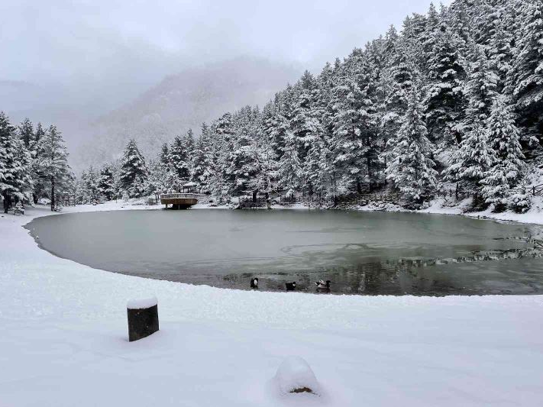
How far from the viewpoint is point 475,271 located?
13214 millimetres

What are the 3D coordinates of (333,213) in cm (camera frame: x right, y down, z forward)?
(774, 125, 4254)

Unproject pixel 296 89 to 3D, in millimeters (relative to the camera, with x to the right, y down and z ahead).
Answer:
(5508, -25085, 74328)

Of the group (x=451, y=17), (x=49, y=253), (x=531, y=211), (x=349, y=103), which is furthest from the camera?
(x=451, y=17)

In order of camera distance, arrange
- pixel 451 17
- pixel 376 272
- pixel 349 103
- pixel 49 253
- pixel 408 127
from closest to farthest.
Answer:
pixel 376 272
pixel 49 253
pixel 408 127
pixel 349 103
pixel 451 17

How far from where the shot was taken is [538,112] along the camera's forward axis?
33025 millimetres

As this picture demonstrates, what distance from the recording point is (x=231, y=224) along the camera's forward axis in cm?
3294

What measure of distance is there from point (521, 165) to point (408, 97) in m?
14.9

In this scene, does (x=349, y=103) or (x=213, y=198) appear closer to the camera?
(x=349, y=103)

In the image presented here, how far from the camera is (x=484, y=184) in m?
33.3

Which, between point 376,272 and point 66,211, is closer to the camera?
point 376,272

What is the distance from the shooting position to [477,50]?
1522 inches

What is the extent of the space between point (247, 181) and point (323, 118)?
17.2 metres

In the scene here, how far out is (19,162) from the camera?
41103 millimetres

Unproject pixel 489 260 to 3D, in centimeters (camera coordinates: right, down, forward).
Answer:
(939, 247, 1488)

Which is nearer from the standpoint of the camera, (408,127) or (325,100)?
(408,127)

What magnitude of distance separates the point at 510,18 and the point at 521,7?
14.1ft

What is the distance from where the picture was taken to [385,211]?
43015 millimetres

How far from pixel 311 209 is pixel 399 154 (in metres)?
15.7

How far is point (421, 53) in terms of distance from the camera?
48854mm

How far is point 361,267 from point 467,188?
2722 centimetres

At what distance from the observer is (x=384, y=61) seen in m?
66.1

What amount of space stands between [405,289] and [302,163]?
4676 centimetres
